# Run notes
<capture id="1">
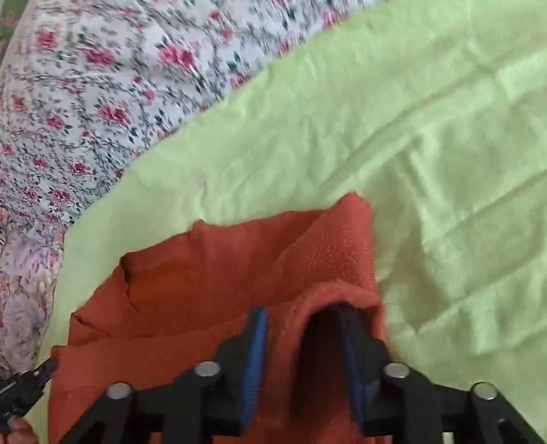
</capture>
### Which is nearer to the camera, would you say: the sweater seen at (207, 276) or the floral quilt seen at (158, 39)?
the sweater

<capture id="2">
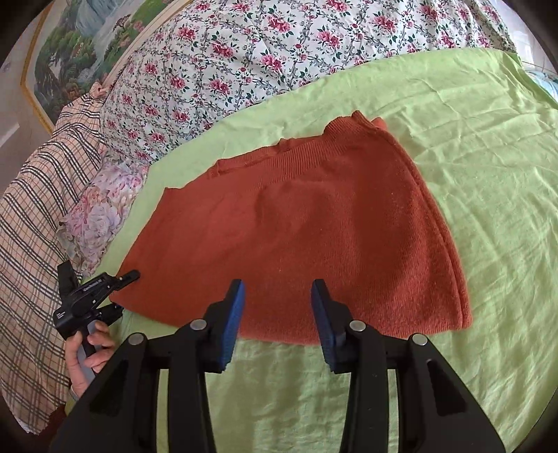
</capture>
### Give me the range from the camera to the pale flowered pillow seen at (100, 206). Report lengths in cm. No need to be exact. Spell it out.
fifty-six centimetres

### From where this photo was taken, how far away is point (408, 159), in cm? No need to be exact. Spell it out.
seventeen centimetres

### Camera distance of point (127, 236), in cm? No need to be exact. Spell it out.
fifty-one centimetres

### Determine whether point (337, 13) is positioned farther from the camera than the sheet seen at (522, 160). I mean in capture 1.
yes

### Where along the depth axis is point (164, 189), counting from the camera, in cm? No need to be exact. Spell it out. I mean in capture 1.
forty centimetres

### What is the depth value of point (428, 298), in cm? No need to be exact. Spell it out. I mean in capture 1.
thirteen centimetres

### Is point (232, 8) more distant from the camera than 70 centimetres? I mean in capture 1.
no

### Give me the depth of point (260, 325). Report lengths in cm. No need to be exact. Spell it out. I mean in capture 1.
ten centimetres

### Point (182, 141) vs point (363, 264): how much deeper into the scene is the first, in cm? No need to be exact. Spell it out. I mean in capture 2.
forty-two centimetres

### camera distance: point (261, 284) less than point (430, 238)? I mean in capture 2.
no

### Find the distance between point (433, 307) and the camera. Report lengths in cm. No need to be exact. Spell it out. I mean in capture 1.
thirteen centimetres

